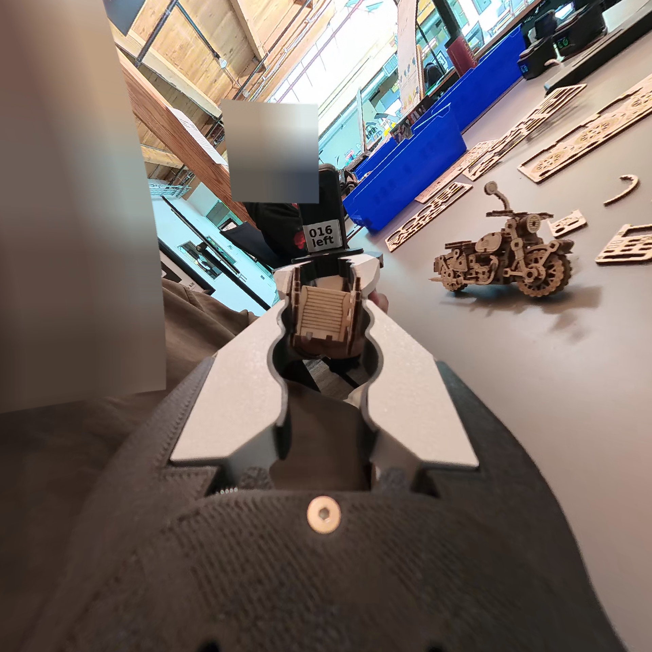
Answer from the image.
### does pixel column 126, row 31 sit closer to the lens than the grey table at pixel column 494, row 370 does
no

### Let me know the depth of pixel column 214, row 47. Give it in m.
4.12 metres

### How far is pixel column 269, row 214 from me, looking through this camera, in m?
1.23 metres

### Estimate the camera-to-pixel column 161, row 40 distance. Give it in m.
3.36 metres

